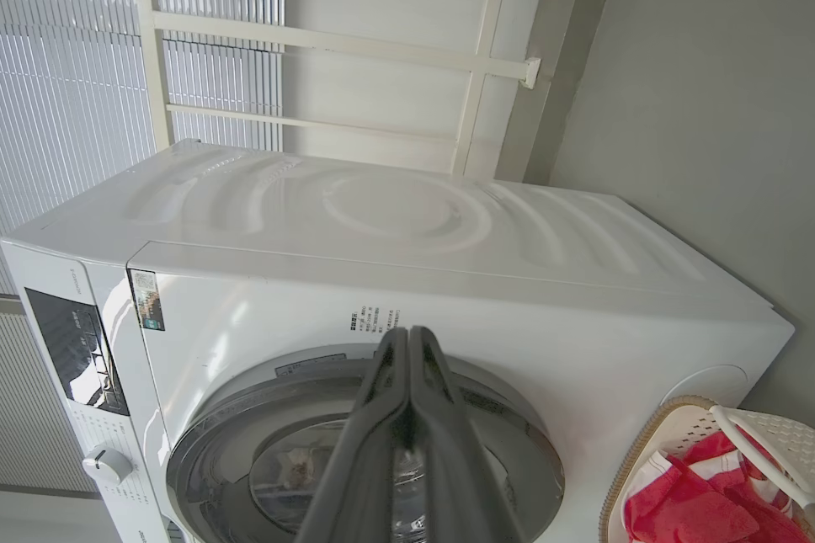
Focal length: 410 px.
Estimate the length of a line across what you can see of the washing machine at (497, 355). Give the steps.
Physical size ≈ 79.7 cm
Opposite edges: (45, 359), (777, 353)
Apparent size = √((777 - 45)² + (359 - 353)²) = 732 px
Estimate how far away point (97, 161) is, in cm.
122.6
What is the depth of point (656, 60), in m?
0.732
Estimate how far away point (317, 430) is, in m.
0.475
